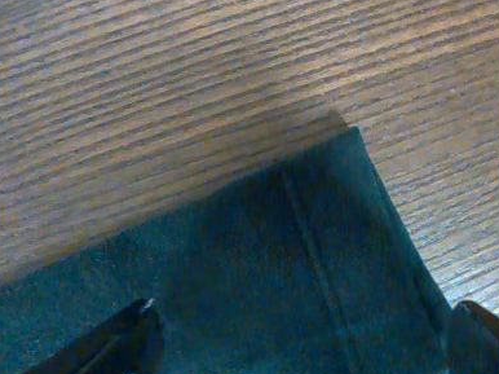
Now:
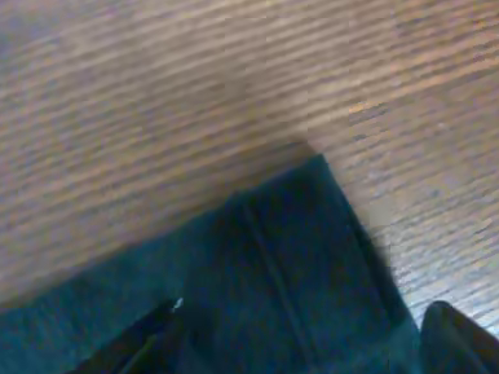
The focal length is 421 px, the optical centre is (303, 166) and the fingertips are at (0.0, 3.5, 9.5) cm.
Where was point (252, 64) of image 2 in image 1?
[274, 29]
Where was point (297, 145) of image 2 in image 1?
[316, 107]
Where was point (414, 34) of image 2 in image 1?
[428, 3]
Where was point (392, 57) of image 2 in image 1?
[407, 25]
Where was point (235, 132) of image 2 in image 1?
[257, 93]
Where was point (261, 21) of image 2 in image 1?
out of view
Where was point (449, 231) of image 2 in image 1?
[458, 191]
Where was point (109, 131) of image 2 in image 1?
[138, 90]
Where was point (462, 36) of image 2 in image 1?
[474, 6]
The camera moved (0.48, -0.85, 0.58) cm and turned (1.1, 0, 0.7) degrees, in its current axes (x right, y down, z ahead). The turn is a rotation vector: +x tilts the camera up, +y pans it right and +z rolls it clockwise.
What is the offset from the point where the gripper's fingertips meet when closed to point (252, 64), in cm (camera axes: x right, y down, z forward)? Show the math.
In image 1: (274, 29)
Lens distortion: small
Without the rotation = (274, 29) rotated by (-1.1, 0, -0.7) degrees = (273, 38)
Shift in y = 38 - 64 = -26 px
Pixels from centre = 38 - 166 = -128 px
Depth = (focal length * move down - pixels from centre * move ahead) / shift = (421 * (-0.85) - (-128) * 0.58) / (-26) = (-357.85 - (-74.24)) / (-26) = -283.61 / (-26) = 10.9 cm
Right of the camera = (x - centre x) * depth / focal length = (252 - 303) * 10.9 / 421 = -1.3 cm
Down from the camera = (y - centre y) * depth / focal length = (64 - 166) * 10.9 / 421 = -2.6 cm
From the fingertips = (right, down, depth) - fingertips = (-1.3, -2.6, 10.9) - (0.0, 3.5, 9.5) = (-1.3, -6.1, 1.4) cm
Between the fingers? no
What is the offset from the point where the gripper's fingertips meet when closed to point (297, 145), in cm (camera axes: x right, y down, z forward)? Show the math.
In image 1: (316, 107)
Lens distortion: small
Without the rotation = (316, 107) rotated by (-1.1, 0, -0.7) degrees = (315, 115)
Shift in y = 115 - 145 = -30 px
Pixels from centre = 115 - 166 = -51 px
Depth = (focal length * move down - pixels from centre * move ahead) / shift = (421 * (-0.85) - (-51) * 0.58) / (-30) = (-357.85 - (-29.58)) / (-30) = -328.27 / (-30) = 10.9 cm
Right of the camera = (x - centre x) * depth / focal length = (297 - 303) * 10.9 / 421 = -0.2 cm
Down from the camera = (y - centre y) * depth / focal length = (145 - 166) * 10.9 / 421 = -0.5 cm
From the fingertips = (right, down, depth) - fingertips = (-0.2, -0.5, 10.9) - (0.0, 3.5, 9.5) = (-0.2, -4.0, 1.4) cm
Between the fingers? no
